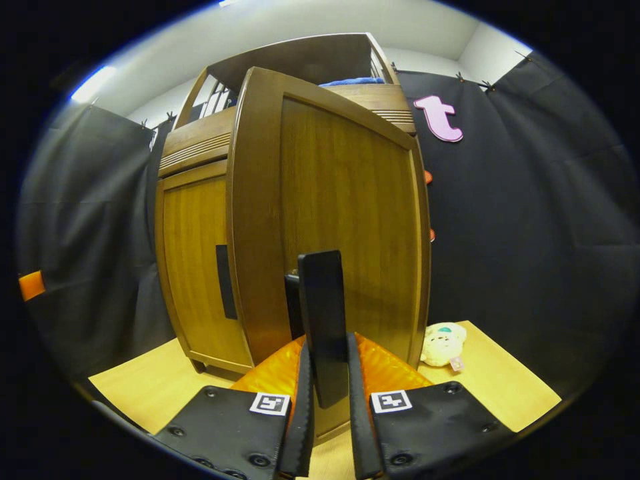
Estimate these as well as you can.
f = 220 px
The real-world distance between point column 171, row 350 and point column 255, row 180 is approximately 89.8 cm.
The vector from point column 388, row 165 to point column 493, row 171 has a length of 84.0 cm.
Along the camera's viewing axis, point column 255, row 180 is 13.3 cm out.
